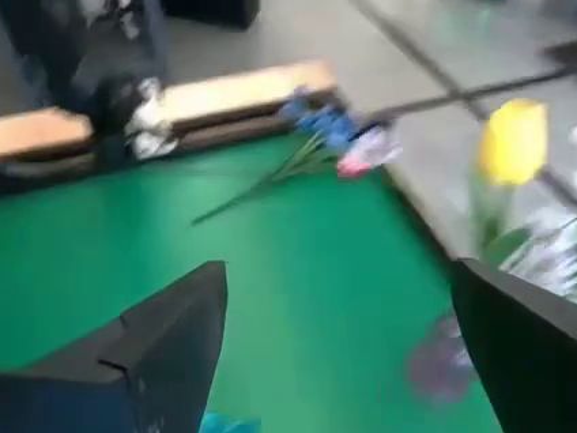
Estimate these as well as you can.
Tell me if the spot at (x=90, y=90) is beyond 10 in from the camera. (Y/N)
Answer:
Y
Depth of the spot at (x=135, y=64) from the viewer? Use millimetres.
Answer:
about 2082 mm
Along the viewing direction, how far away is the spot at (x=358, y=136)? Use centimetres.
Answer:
about 69.7 cm
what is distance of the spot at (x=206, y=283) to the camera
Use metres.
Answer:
about 0.091 m
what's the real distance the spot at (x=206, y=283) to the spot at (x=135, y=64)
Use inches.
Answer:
about 88.0 in
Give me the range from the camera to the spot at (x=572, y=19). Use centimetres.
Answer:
about 305.7 cm
